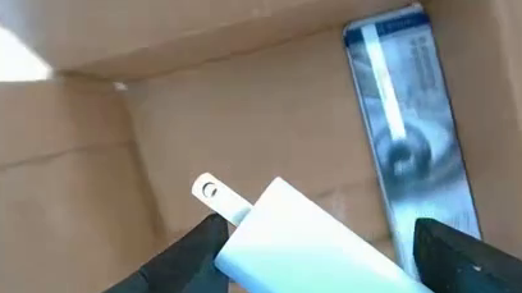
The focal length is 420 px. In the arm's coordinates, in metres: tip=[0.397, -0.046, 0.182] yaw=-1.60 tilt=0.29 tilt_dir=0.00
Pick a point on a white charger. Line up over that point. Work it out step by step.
White charger: pixel (330, 274)
Going straight down, the gripper lands at: (330, 237)
Error right in the picture ≈ -0.002 m
Error up in the picture ≈ -0.002 m
Picture right, in the arm's axes = (cos(yaw), sin(yaw)) = (cos(-1.60), sin(-1.60)) = (-0.029, -1.000)
Picture up, in the arm's axes = (-sin(yaw), cos(yaw)) = (1.000, -0.029)
Move = error right × picture right + error up × picture up = -0.002 × (-0.029, -1.000) + (-0.002) × (1.000, -0.029) = (-0.002, 0.002) m
Target = tip + move = (0.397, -0.046) + (-0.002, 0.002) = (0.395, -0.044) m
Distance to move = √((-0.002)² + 0.002²) = 0.003 m
Already lined up (within 0.02 m)? 0.003 < 0.02, so yes
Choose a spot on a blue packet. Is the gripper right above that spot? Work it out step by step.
Blue packet: pixel (407, 127)
Going straight down, the gripper lands at: (330, 237)
Error right in the picture ≈ 0.066 m
Error up in the picture ≈ 0.034 m
Picture right, in the arm's axes = (cos(yaw), sin(yaw)) = (cos(-1.60), sin(-1.60)) = (-0.029, -1.000)
Picture up, in the arm's axes = (-sin(yaw), cos(yaw)) = (1.000, -0.029)
Move = error right × picture right + error up × picture up = 0.066 × (-0.029, -1.000) + 0.034 × (1.000, -0.029) = (0.032, -0.067) m
Target = tip + move = (0.397, -0.046) + (0.032, -0.067) = (0.429, -0.113) m
Distance to move = √(0.032² + (-0.067)²) = 0.074 m
Lined up (within 0.02 m)? 0.074 ≥ 0.02, so no
